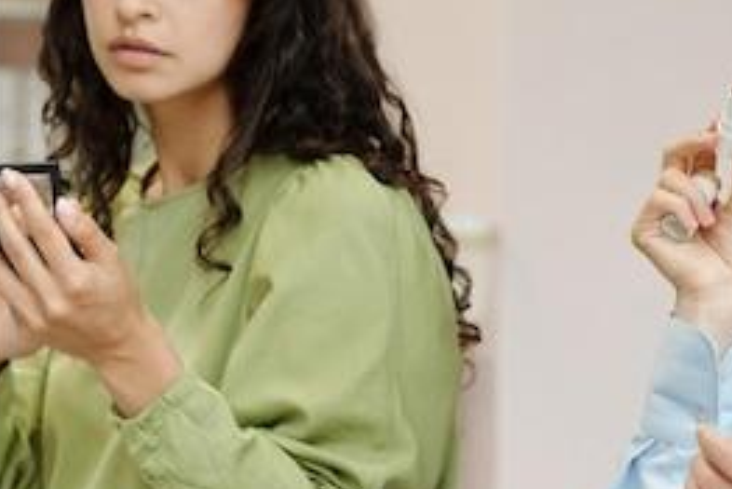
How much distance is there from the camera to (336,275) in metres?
2.33

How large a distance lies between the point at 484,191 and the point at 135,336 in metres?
1.93

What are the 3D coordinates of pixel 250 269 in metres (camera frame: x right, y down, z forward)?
(-0.10, 0.02, 2.40)

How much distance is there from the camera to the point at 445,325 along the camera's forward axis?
8.06 feet

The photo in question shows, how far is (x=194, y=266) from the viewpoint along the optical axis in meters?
2.46

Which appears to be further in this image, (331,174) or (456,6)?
(456,6)

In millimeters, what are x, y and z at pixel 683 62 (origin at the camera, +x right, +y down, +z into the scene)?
(485, -278, 4084)

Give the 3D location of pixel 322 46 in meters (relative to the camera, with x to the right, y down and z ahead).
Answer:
(-0.04, -0.18, 2.44)

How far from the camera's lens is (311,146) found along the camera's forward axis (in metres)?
2.41

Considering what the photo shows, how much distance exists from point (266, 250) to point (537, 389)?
1.69 metres

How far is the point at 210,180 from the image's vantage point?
2.43m

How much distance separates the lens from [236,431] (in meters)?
2.22

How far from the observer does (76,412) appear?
252 centimetres

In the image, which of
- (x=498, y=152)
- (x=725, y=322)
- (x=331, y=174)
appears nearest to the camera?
(x=725, y=322)

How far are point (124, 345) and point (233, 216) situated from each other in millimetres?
315

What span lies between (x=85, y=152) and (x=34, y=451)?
30 cm

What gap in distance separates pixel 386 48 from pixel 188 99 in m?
1.79

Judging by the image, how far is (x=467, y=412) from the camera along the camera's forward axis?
4.06m

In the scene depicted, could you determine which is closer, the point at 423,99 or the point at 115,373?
the point at 115,373

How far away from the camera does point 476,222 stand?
3.96 metres

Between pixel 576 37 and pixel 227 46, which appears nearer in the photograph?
pixel 227 46

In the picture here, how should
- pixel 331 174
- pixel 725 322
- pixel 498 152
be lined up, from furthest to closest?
pixel 498 152
pixel 331 174
pixel 725 322

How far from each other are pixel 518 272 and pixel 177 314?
1588 millimetres
